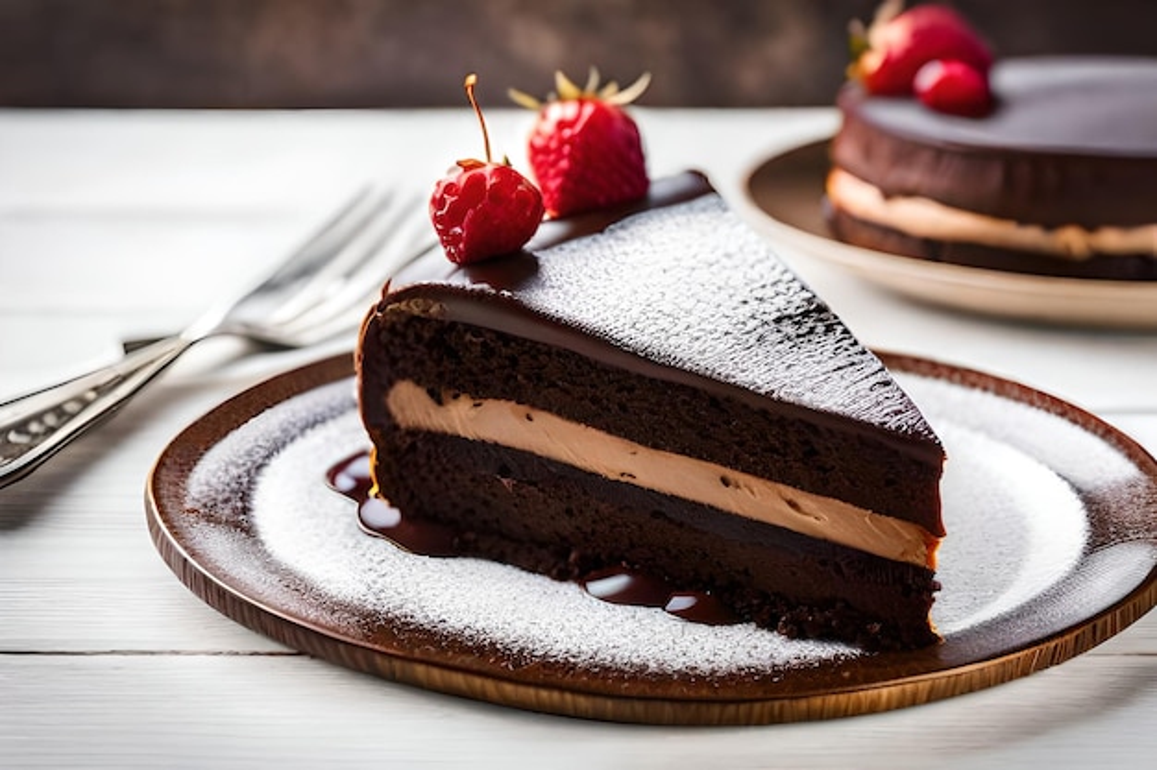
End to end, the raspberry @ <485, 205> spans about three centimetres.
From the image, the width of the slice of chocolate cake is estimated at seven centimetres.
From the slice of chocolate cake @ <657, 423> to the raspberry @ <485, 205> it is five centimetres.
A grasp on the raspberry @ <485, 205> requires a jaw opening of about two centimetres.
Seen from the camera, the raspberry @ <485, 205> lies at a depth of forty-five centimetres.
